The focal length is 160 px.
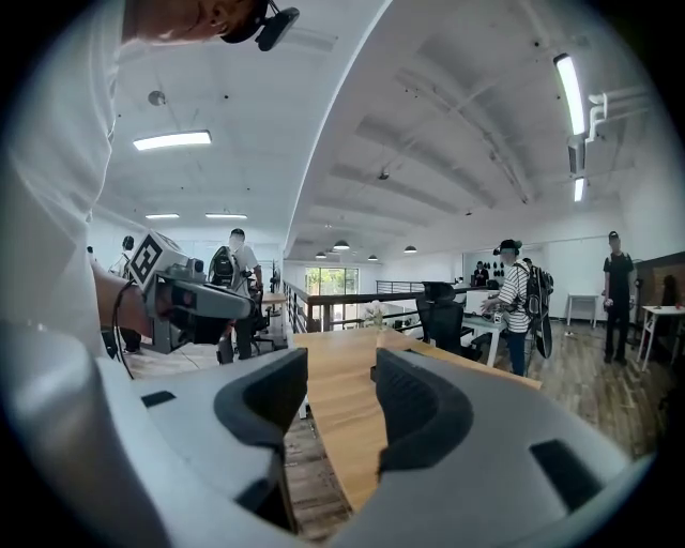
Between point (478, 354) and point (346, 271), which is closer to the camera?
point (478, 354)

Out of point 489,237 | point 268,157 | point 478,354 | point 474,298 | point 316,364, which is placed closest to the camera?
point 316,364

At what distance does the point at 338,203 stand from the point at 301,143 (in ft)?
8.132

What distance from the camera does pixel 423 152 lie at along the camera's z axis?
101.71 inches

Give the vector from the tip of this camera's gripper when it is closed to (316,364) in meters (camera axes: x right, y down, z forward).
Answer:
(-0.121, 0.402, 0.614)

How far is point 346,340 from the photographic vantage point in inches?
40.86

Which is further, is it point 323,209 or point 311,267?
point 311,267

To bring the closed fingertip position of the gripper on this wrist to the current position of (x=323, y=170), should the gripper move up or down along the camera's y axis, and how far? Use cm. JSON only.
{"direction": "up", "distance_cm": 96.8}

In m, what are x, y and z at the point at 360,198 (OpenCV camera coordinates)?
(0.563, -2.313, 4.852)

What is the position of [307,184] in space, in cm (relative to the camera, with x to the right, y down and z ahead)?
(-36.3, -90.9, 155.4)

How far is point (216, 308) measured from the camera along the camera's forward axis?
0.163 meters

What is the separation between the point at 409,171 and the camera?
3.322 metres

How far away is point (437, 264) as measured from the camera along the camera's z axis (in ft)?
20.039

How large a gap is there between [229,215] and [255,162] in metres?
1.747

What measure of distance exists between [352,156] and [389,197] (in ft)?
6.997

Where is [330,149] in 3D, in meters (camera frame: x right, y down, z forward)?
(-0.093, -0.927, 1.054)

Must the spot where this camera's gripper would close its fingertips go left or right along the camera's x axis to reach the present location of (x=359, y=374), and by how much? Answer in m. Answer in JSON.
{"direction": "right", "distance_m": 0.081}

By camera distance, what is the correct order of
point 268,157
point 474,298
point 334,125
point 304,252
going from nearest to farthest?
point 334,125
point 474,298
point 268,157
point 304,252

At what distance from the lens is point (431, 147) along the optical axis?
2.391 metres

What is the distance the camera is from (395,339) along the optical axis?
1036 millimetres

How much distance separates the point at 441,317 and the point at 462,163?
3.564m

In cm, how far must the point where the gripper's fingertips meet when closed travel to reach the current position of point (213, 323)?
18.1

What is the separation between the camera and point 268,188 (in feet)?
13.421

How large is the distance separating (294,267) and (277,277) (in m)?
1.900

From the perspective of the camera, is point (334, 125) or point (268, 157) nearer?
point (334, 125)

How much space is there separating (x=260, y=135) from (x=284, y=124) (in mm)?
518

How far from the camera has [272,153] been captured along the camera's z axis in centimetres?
273.5
